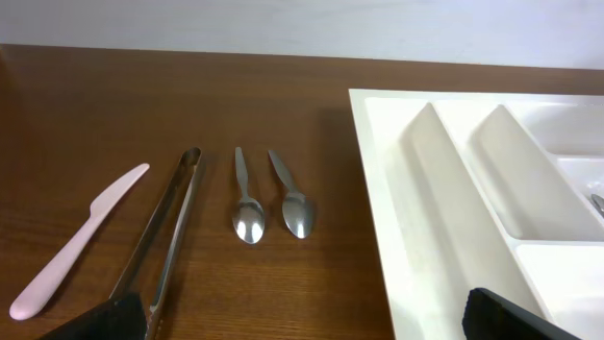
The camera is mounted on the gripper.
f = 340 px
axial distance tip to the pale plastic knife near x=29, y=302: 11 cm
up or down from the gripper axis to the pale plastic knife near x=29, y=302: Down
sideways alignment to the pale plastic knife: Left 20 cm
